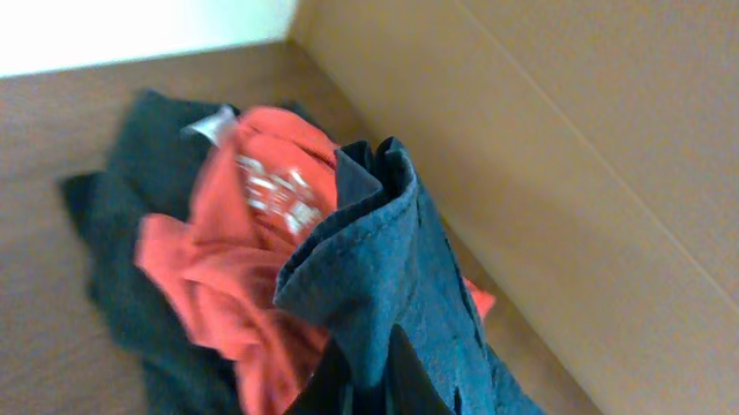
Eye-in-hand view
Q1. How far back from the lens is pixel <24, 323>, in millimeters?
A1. About 241 millimeters.

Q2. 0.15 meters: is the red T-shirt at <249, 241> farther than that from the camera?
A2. yes

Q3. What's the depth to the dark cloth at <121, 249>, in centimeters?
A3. Roughly 26.8 centimeters from the viewpoint.

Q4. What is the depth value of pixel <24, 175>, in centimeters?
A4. It's about 28.4 centimeters away.

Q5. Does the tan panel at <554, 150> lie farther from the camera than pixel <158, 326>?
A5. yes

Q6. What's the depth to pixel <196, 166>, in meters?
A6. Maybe 0.331 meters.

